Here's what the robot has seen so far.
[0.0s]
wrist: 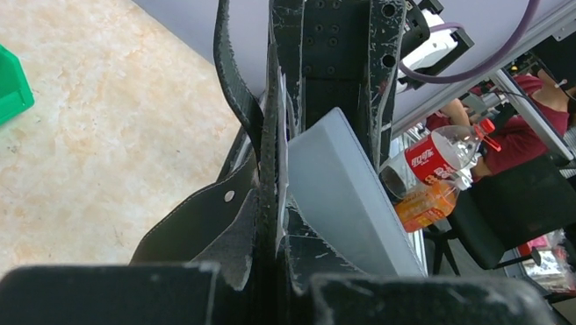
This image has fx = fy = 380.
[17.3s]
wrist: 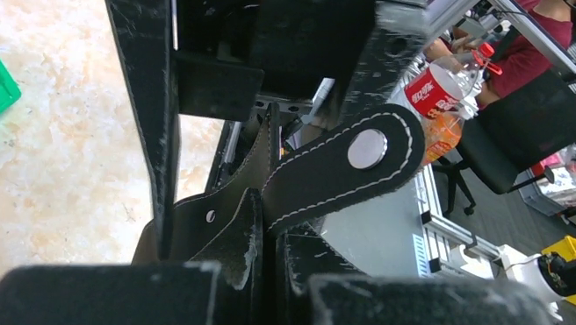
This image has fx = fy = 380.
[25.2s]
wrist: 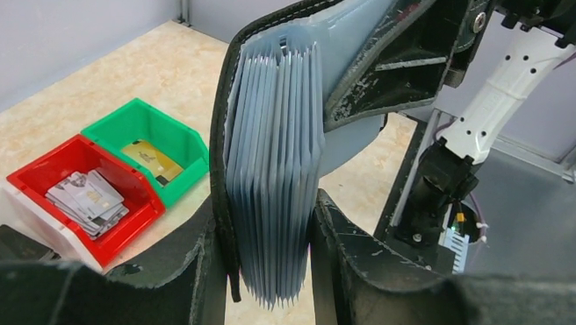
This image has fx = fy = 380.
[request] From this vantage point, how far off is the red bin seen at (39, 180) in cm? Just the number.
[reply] 54.1
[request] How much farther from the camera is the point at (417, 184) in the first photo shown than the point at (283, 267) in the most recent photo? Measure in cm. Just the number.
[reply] 84.7
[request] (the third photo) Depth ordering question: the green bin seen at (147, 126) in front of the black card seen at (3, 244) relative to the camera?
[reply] no
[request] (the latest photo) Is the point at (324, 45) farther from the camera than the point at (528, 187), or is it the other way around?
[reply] point at (528, 187)
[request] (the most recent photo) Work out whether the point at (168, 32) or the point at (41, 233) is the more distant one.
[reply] point at (168, 32)
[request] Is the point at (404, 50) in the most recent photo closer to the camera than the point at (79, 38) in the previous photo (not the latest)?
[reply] yes
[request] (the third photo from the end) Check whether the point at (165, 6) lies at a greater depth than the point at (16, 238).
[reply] yes
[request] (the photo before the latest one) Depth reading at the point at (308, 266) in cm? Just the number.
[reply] 7.8
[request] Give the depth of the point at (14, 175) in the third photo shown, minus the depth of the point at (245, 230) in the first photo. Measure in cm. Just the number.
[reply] 40.5
